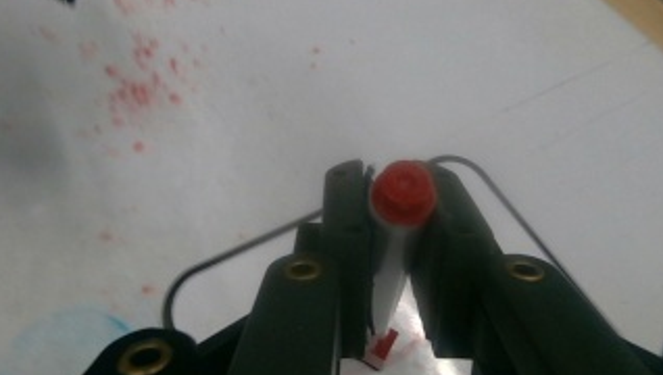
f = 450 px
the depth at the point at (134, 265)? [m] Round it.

approximately 0.18 meters

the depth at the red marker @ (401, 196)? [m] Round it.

approximately 0.09 meters

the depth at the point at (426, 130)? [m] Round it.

approximately 0.24 meters

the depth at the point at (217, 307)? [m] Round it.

approximately 0.17 meters

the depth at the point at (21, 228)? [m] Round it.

approximately 0.18 meters

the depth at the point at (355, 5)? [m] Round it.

approximately 0.29 meters

